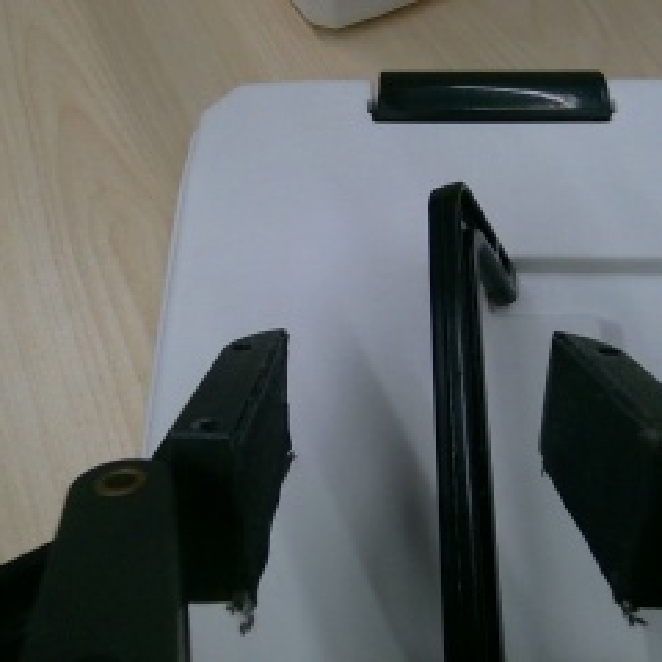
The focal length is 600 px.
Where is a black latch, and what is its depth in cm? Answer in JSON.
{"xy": [492, 97], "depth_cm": 17.0}
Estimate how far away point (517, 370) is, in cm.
15.0
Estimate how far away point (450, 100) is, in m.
0.170
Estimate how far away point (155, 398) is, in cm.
14.3
